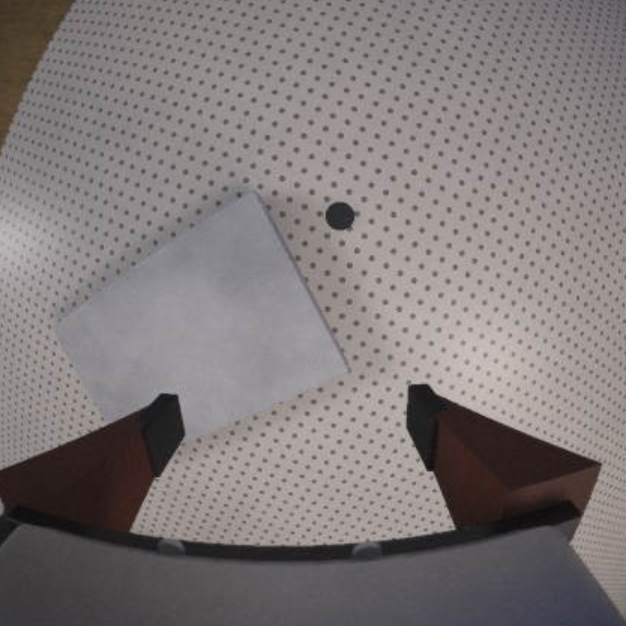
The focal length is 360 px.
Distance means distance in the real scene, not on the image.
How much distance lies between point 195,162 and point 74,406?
232mm

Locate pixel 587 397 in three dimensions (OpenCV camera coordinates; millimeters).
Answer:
(238, 72, 243)

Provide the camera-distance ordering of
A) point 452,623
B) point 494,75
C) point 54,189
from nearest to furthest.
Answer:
point 452,623 < point 494,75 < point 54,189

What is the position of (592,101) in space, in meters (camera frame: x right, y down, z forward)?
(0.228, -0.172, 0.194)

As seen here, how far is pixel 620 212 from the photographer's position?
0.21m

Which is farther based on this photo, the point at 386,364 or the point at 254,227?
the point at 386,364

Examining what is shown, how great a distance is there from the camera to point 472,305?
233 mm

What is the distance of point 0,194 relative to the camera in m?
0.23

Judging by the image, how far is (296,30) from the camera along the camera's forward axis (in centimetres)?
19.9

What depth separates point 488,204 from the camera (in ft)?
0.72

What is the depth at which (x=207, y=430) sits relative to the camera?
237 mm

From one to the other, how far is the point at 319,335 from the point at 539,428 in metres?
0.21

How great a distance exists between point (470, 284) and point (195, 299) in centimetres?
18.3

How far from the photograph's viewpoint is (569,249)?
0.22m

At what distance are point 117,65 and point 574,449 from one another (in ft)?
1.67

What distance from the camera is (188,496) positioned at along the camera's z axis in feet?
0.90
